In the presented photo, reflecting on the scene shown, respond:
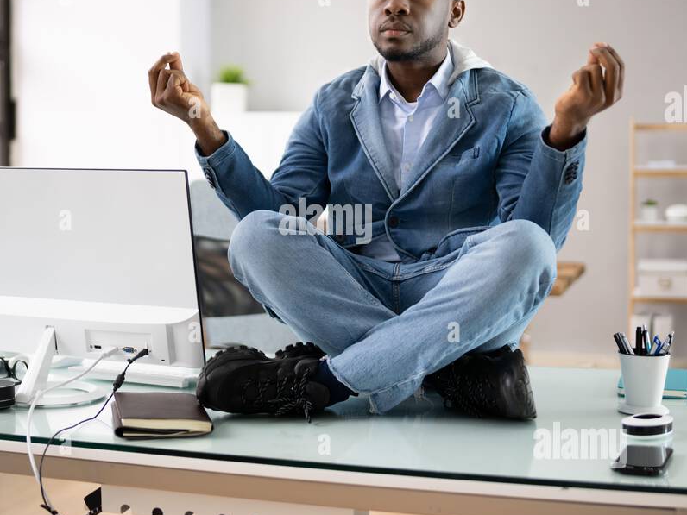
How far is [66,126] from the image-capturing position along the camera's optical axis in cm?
468

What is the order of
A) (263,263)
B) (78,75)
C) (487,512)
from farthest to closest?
(78,75) → (263,263) → (487,512)

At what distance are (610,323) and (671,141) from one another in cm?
89

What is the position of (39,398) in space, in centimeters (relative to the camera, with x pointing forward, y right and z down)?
(176, -52, 24)

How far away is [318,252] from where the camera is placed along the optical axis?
173 centimetres

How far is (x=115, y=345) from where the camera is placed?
174cm

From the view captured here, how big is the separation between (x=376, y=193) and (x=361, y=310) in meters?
0.36

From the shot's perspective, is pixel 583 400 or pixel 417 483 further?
pixel 583 400

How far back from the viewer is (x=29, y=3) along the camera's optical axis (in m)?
4.66

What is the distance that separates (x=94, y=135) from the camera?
466 centimetres

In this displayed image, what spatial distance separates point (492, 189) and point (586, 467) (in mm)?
740

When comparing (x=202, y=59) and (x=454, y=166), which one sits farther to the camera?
(x=202, y=59)

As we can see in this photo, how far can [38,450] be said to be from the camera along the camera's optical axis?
150 cm

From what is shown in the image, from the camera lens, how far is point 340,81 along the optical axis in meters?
2.12

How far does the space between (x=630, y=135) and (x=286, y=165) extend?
3041mm

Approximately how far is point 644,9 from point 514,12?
582mm

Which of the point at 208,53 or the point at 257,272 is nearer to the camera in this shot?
the point at 257,272

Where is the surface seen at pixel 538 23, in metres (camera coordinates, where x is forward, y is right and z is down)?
(4.82, 0.91, -1.09)

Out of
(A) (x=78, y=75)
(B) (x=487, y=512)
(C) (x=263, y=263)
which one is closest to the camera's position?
(B) (x=487, y=512)

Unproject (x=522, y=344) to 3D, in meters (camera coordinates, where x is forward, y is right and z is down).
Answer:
(4.67, 0.81, 0.39)

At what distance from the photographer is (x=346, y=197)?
6.72ft

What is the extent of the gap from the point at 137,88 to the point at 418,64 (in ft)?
9.19

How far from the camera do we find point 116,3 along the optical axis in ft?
15.2
